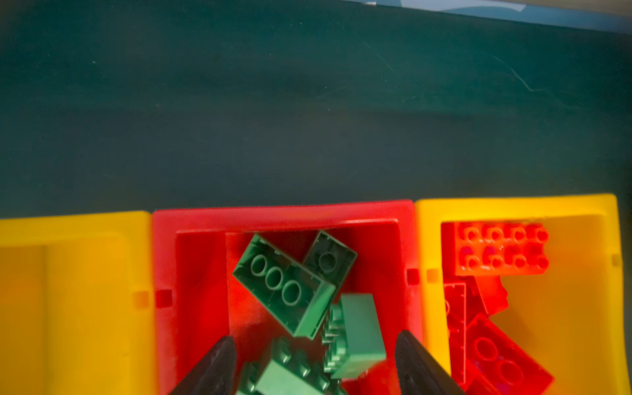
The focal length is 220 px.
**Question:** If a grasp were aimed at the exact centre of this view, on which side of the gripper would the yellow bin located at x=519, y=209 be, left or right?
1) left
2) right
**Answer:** 2)

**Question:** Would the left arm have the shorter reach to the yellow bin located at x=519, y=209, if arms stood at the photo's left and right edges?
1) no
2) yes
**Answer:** 1)

